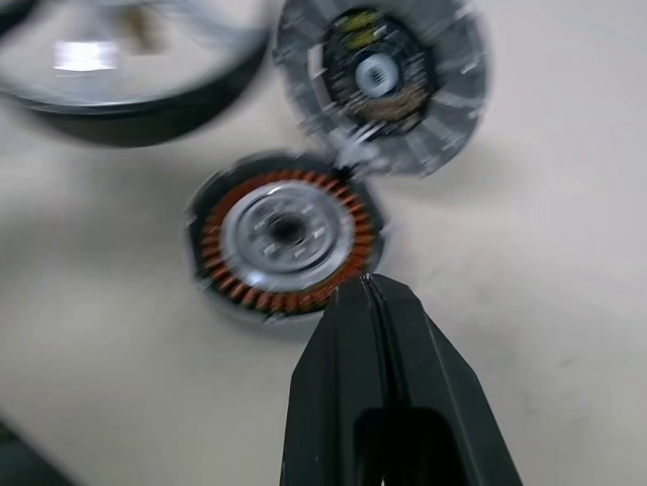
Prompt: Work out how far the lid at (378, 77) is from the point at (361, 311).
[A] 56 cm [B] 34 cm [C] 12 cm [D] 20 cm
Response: C

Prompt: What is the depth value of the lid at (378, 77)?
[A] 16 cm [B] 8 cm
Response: A

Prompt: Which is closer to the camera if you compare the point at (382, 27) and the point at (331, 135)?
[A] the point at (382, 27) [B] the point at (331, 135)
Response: A

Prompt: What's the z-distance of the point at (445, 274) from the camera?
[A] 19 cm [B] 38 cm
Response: A

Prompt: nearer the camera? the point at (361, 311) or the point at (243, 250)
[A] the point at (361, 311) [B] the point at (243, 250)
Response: A

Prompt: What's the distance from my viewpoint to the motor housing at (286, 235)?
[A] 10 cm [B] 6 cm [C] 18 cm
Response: C

